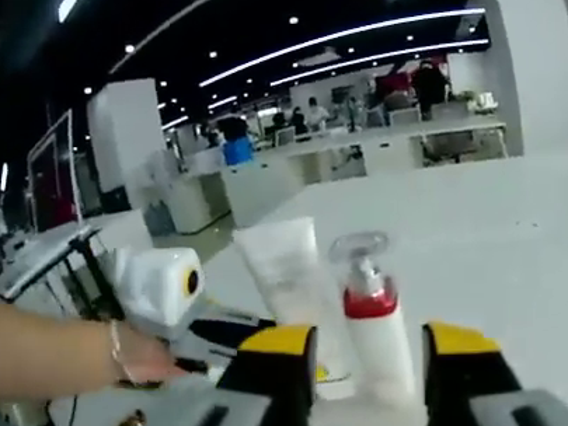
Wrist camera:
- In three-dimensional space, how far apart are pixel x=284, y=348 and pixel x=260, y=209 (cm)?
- 296.5 cm
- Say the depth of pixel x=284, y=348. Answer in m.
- 0.094 m
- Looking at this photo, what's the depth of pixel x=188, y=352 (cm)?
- 21.0 cm
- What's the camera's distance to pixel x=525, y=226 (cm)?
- 39.9 cm
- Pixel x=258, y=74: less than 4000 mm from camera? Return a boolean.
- false
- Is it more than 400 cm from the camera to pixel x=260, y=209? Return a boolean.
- false
